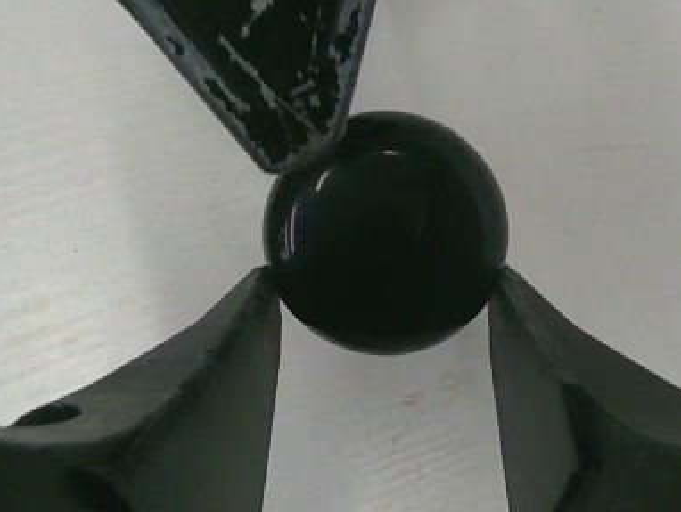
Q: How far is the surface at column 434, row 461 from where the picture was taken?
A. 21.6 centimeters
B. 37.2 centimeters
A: A
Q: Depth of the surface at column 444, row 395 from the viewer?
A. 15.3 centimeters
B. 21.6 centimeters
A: B
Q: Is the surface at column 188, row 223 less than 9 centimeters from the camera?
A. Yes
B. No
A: B
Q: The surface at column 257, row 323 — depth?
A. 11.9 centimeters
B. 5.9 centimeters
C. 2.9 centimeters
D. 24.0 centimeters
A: A
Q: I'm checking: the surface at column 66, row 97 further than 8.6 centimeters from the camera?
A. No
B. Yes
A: B
